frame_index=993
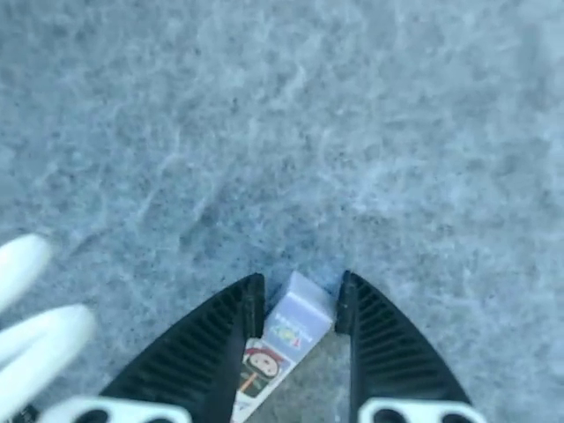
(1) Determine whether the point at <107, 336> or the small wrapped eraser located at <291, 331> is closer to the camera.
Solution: small wrapped eraser located at <291, 331>
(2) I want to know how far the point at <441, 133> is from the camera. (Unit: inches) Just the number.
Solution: 4.2
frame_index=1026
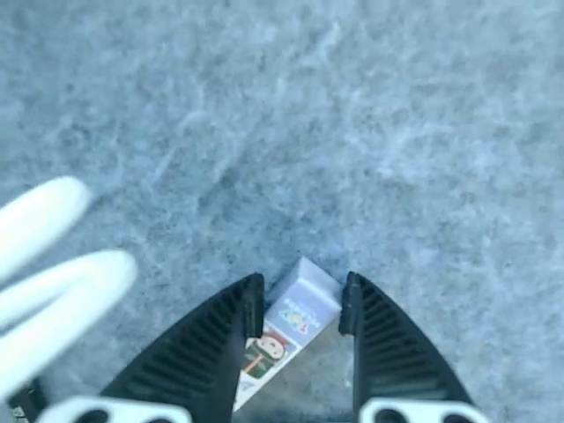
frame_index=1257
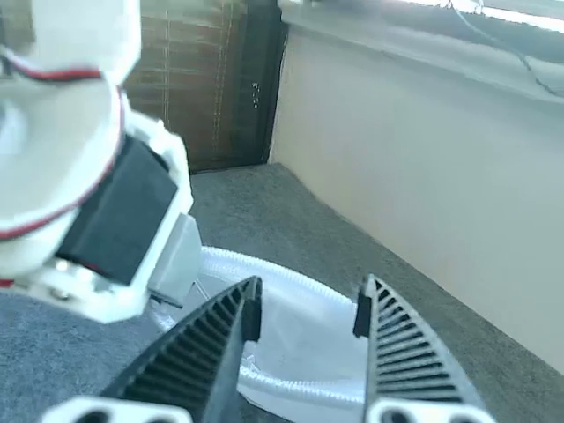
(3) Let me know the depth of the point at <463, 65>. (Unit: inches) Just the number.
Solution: 15.7
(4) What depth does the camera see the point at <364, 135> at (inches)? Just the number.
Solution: 22.2
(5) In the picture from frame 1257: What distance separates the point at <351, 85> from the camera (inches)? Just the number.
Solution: 22.3
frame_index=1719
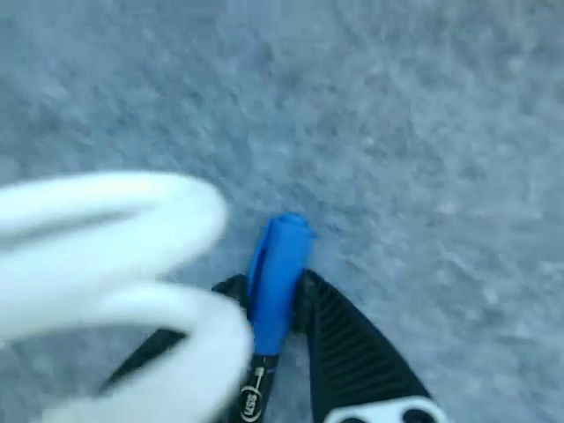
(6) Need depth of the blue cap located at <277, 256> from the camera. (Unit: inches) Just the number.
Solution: 4.4
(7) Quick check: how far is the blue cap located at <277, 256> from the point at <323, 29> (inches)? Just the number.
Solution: 2.5
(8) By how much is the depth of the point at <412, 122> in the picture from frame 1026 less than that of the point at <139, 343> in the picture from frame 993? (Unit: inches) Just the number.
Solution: 1.2
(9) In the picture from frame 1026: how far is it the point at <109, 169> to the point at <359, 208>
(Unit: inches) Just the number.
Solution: 3.1
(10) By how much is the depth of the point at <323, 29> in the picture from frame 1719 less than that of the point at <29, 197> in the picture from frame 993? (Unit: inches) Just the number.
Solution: 0.8
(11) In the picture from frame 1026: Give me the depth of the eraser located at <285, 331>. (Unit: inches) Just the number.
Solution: 4.4
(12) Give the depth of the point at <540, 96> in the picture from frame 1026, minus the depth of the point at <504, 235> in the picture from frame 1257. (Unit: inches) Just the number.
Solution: -13.0
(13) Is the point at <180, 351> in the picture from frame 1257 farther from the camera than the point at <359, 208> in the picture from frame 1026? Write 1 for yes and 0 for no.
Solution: 0
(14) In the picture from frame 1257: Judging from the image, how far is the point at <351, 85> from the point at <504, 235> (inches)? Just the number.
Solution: 11.2
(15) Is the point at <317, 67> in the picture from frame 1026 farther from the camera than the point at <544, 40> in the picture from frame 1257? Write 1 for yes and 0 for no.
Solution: 0
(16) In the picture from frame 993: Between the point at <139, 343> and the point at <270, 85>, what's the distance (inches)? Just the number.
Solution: 3.9
